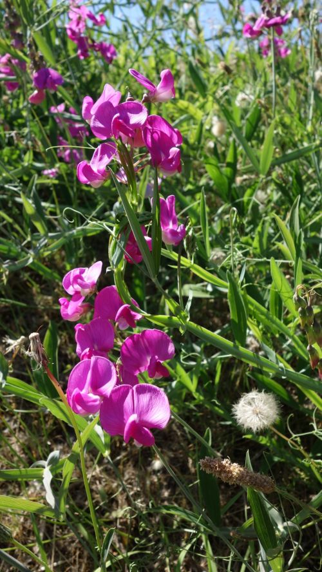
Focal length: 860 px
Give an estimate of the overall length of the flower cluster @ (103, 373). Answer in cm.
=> 10.5 cm.
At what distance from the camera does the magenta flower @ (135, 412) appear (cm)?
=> 45.5 cm.
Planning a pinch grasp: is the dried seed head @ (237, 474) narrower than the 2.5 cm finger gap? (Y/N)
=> Y.
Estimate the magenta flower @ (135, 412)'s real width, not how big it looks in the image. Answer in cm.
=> 3.1 cm.
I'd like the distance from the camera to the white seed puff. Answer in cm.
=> 55.9 cm.
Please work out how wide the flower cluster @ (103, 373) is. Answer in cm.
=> 6.2 cm.
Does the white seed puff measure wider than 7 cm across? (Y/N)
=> N.
